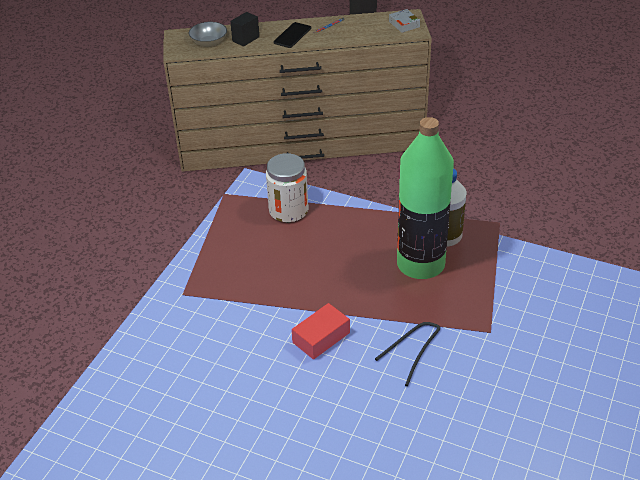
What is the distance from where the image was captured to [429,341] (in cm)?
158.9

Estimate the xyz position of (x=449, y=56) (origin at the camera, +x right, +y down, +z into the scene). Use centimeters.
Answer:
(51.3, -72.8, 377.5)

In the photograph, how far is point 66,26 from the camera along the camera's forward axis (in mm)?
4034

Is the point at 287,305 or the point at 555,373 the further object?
the point at 287,305

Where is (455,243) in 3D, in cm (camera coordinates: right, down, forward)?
(25.1, 0.6, 176.6)

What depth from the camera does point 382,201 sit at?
123.65 inches

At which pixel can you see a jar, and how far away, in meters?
[287,187], 1.759 meters

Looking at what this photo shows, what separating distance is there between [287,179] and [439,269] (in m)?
0.322

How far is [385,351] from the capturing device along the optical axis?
5.169 feet

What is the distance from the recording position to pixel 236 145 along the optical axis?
126.93 inches

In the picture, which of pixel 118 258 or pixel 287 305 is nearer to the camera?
pixel 287 305

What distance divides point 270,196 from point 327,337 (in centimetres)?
34.7

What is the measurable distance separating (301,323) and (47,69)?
8.453 feet

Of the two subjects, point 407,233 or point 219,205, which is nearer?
point 407,233

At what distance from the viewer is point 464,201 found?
67.38 inches

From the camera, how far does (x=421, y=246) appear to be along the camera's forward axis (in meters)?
1.649

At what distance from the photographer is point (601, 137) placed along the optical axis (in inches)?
132.29

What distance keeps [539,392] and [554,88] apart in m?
2.295
